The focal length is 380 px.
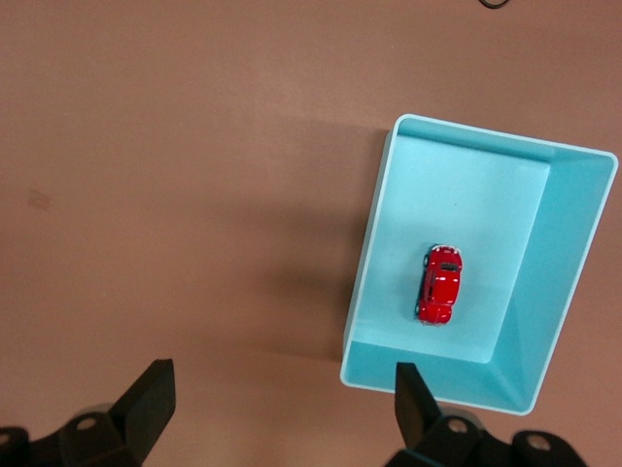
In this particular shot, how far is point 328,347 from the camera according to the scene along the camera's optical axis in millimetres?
545

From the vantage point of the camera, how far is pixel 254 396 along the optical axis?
22.21 inches

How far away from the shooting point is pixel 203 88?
0.475m

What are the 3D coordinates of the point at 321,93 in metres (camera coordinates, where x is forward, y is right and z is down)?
(0.474, 0.010, -0.178)

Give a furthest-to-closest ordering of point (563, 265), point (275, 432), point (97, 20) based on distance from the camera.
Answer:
1. point (275, 432)
2. point (97, 20)
3. point (563, 265)

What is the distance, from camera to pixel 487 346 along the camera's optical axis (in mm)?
537

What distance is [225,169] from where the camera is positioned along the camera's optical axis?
1.627ft

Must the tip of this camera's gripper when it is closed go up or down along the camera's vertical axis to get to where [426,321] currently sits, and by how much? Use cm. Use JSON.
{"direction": "down", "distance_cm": 5.1}

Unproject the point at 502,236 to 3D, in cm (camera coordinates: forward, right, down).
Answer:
(50.5, 25.5, 0.3)

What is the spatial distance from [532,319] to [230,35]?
1.697 ft

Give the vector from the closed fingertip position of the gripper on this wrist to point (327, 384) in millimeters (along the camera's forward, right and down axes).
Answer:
(393, 31, 162)

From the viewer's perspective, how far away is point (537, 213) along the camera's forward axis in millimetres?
494

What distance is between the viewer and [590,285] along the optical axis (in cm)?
51.7

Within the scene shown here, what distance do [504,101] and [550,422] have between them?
47.5 centimetres

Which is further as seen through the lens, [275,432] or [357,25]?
[275,432]

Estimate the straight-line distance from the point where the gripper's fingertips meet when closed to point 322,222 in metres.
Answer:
0.353

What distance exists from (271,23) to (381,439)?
0.605m

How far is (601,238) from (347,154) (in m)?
0.362

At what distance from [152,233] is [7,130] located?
0.745 ft

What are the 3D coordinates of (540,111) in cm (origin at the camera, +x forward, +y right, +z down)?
(47.2, 28.8, -15.7)

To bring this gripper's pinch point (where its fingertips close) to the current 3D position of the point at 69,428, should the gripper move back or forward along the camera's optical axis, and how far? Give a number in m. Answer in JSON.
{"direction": "back", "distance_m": 0.061}

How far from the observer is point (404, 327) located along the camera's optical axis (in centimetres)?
53.5

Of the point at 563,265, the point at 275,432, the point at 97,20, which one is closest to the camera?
the point at 563,265

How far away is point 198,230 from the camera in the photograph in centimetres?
51.3

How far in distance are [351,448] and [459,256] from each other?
1.126 feet

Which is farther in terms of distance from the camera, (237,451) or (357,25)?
(237,451)

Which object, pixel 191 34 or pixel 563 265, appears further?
pixel 191 34
